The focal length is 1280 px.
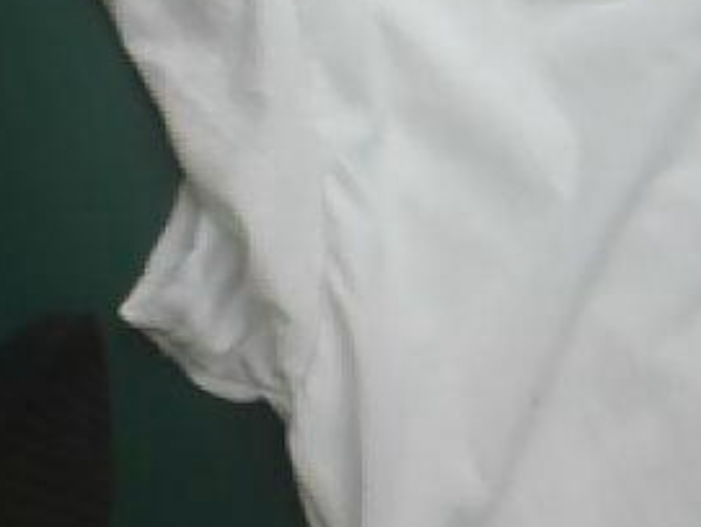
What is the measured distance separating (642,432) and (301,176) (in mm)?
124

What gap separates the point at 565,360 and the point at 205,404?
0.103 metres

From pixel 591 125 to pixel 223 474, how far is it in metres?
0.147

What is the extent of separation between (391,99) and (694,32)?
99 millimetres

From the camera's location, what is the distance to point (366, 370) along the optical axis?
36.1 centimetres

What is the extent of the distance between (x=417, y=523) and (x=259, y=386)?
0.058 m

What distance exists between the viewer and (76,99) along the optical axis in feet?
1.240

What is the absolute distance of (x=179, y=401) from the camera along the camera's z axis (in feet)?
1.226

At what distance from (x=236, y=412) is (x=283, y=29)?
0.360 feet

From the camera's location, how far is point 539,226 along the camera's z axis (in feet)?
1.245

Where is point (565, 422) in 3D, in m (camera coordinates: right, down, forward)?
(0.062, 0.045, 0.376)

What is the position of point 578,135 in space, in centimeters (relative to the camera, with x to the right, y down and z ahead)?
(6.9, -3.8, 38.3)

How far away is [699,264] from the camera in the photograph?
38.5 centimetres

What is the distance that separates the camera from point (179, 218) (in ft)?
1.230

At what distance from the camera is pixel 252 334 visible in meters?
0.370

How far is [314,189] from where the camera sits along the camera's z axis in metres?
0.367

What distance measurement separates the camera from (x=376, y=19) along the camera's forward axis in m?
0.380

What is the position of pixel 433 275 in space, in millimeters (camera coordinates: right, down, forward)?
(24, 3, 373)
